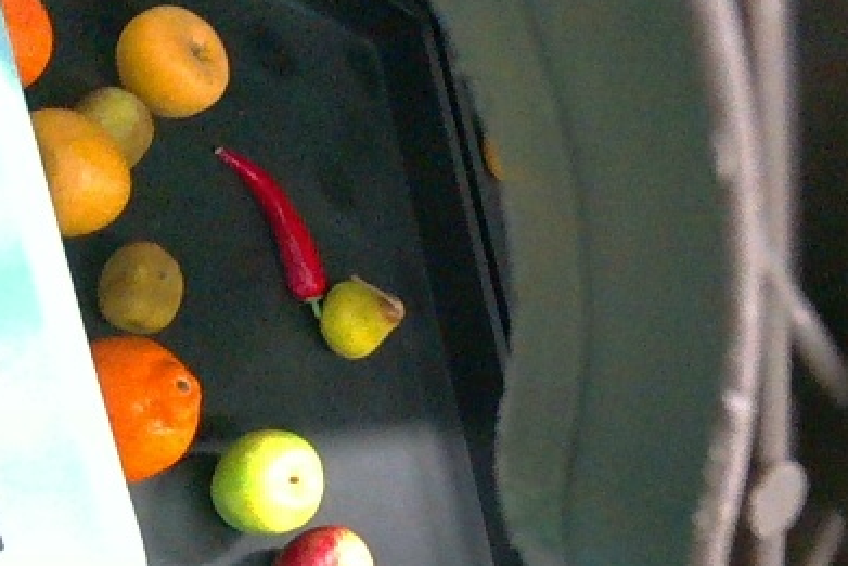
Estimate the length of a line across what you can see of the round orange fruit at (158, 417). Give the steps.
Real size ≈ 8.6 cm
Edges: (135, 336), (172, 466)
Apparent size = √((172 − 135)² + (466 − 336)²) = 135 px
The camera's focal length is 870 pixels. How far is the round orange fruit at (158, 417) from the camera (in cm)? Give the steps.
Distance from the camera = focal length × real size / apparent size = 870 × 8.6 / 135 = 55.4 cm
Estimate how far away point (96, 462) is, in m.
0.224
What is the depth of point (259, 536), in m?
0.677
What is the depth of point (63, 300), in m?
0.199
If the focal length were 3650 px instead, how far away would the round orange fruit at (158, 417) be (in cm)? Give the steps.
Distance from the camera = focal length × real size / apparent size = 3650 × 8.6 / 135 = 232.5 cm
